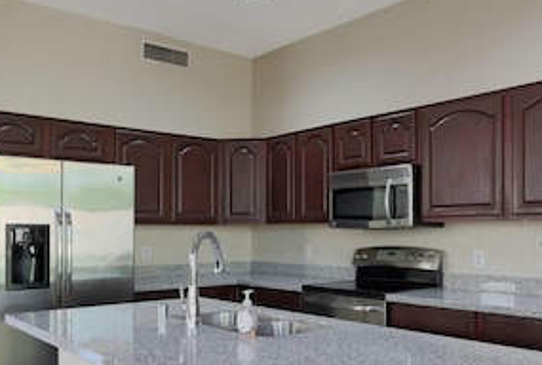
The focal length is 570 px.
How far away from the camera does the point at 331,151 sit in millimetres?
4500

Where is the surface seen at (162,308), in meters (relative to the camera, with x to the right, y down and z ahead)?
(-0.51, 0.60, 2.66)

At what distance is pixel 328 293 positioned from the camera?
12.7 feet

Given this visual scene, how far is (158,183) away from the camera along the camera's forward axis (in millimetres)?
4741

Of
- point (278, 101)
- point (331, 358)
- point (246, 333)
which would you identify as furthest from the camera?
point (278, 101)

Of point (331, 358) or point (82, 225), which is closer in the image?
point (331, 358)

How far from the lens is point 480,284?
12.0ft

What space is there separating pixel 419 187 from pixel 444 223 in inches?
12.0

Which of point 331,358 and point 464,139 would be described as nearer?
point 331,358

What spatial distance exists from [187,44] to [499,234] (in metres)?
3.20

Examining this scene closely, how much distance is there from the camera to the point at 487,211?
341 centimetres

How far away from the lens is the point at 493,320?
2962 mm

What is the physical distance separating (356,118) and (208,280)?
74.5 inches

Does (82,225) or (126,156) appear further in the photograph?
(126,156)

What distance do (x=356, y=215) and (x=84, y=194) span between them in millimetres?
1907

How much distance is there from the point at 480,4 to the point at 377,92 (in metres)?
0.98

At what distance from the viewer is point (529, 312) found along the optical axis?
280cm

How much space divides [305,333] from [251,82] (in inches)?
154

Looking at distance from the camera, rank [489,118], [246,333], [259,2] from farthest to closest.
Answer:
[259,2] → [489,118] → [246,333]

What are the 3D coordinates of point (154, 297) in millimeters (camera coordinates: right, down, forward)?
(-901, 911, 4409)

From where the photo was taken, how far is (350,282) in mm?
4355

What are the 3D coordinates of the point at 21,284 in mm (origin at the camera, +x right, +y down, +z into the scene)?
(-1552, 647, 3568)

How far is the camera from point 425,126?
383 centimetres
